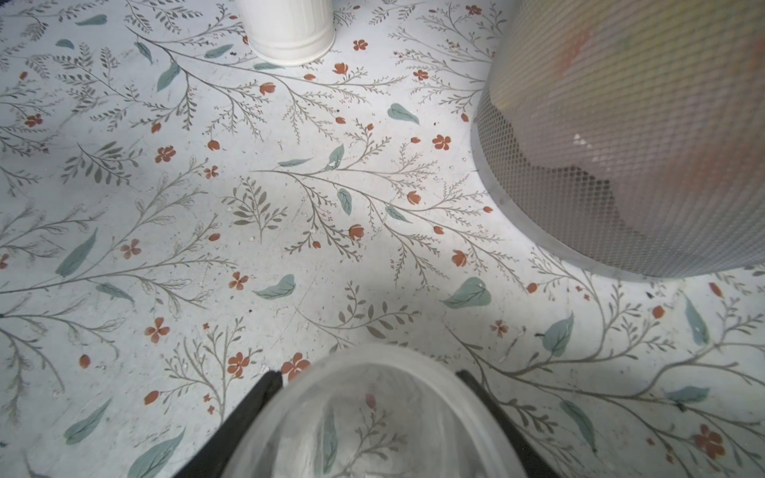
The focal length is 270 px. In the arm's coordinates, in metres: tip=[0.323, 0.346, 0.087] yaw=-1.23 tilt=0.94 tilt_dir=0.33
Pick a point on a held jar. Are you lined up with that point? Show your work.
Held jar: at (372, 421)
Where the gripper would land if lowered vertically: (370, 386)
Offset right in the image ≈ 0.002 m
Offset up in the image ≈ -0.016 m
Image right, in the arm's axes = (cos(yaw), sin(yaw)) = (cos(-1.23), sin(-1.23)) = (0.334, -0.942)
Image up, in the arm's axes = (-sin(yaw), cos(yaw)) = (0.942, 0.334)
Move = offset right × image right + offset up × image up = 0.002 × (0.334, -0.942) + (-0.016) × (0.942, 0.334) = (-0.014, -0.007) m
Goal = tip + move = (0.323, 0.346) + (-0.014, -0.007) = (0.309, 0.339) m
Length of the move = √((-0.014)² + (-0.007)²) = 0.016 m
Lined up (within 0.02 m)? 0.016 < 0.02, so yes
